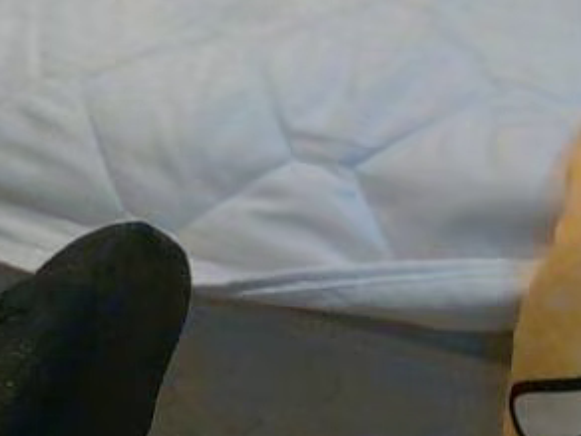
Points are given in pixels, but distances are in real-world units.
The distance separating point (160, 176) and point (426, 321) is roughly 172 mm.
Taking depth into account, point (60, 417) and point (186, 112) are 391 mm apart.
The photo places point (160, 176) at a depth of 443 mm.
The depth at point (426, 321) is 351 mm.
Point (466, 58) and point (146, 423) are 353 mm apart.
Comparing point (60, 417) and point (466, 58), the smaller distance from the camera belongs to point (60, 417).
